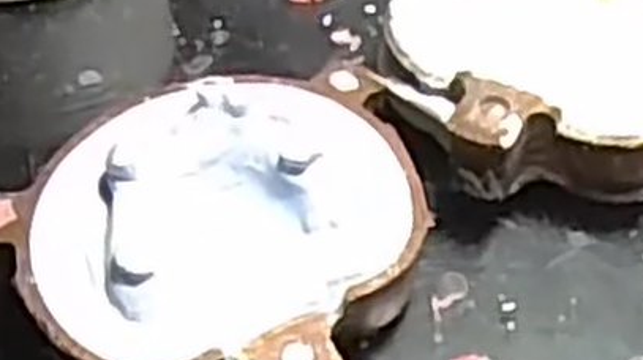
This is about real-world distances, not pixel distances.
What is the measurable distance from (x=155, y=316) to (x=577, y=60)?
13.5 centimetres

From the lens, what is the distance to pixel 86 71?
1.255 feet

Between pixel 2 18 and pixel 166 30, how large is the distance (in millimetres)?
54

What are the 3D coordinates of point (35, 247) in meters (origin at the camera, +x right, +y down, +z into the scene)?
(-0.070, 0.016, 0.305)

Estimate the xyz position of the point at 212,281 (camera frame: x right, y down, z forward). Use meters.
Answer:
(-0.026, 0.025, 0.302)

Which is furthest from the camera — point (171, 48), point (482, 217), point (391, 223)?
point (171, 48)

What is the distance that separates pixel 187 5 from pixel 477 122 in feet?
0.425

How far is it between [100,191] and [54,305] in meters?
0.035

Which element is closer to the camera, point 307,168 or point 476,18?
point 307,168

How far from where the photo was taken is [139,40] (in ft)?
1.288

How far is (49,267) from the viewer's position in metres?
0.302

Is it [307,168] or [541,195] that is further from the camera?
[541,195]

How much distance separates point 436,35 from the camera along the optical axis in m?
0.345

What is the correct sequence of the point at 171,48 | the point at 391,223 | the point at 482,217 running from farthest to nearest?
the point at 171,48 > the point at 482,217 > the point at 391,223

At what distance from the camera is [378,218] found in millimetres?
308

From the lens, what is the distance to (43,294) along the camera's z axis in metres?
0.297

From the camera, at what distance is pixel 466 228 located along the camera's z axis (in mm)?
341

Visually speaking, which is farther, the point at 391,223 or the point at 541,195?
the point at 541,195

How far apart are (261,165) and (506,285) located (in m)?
0.073

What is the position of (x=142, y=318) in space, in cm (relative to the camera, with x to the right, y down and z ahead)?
(-4.2, 3.2, 29.4)

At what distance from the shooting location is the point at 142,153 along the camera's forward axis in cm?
31.7

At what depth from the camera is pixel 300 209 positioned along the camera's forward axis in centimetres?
31.4

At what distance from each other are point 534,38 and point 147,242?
0.124 m
